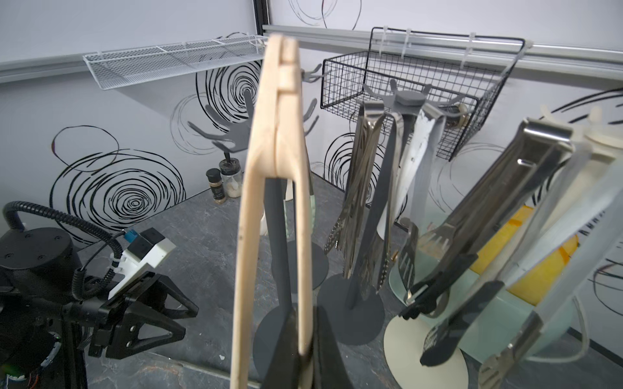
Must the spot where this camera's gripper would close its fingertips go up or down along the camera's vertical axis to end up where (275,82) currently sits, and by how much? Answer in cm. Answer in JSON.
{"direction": "up", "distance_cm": 8.3}

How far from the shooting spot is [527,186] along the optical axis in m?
0.16

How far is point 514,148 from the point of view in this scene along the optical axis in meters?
0.17

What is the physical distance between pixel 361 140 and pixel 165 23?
649 mm

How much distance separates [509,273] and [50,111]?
84.2cm

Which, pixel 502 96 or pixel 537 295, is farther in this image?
pixel 502 96

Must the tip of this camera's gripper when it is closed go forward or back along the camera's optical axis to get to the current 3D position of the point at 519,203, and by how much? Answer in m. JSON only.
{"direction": "forward", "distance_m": 0.072}

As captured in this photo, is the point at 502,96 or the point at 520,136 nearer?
the point at 520,136

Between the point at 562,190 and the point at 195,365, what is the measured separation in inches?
20.87

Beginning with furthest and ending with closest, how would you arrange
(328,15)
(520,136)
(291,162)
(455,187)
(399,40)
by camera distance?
(328,15) → (455,187) → (399,40) → (520,136) → (291,162)

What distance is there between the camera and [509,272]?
0.18m

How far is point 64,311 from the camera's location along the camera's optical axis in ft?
0.94

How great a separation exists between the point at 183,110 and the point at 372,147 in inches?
26.57

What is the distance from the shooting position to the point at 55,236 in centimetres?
27.3

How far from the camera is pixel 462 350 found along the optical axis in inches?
15.82

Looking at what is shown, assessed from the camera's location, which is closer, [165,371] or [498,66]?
[498,66]

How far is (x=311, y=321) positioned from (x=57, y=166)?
0.78m

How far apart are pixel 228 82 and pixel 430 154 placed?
28.88 inches

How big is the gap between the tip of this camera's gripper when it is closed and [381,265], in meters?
0.17

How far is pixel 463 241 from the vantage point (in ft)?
0.69

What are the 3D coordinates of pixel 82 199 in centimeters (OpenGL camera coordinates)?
(-61.2, -1.5, -59.7)

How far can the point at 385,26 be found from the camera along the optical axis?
1.436 feet

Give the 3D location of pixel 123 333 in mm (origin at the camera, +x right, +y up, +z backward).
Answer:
(-235, -170, -282)

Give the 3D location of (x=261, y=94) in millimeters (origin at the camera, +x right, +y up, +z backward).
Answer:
(-14, 30, -70)

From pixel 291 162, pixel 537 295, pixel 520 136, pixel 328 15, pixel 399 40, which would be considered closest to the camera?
pixel 291 162

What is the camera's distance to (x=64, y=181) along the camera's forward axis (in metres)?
0.56

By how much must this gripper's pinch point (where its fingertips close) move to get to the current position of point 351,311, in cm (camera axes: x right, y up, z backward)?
(9.7, -17.8, -36.0)
